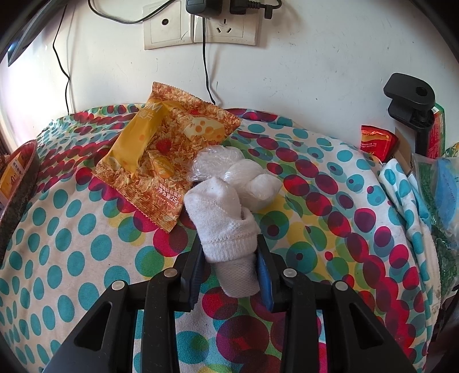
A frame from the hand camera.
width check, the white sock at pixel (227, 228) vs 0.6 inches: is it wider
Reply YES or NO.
YES.
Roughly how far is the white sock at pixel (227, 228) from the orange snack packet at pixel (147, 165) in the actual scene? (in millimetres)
93
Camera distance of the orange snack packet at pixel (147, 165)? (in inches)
5.5
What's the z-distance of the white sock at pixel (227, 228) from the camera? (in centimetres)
9.5
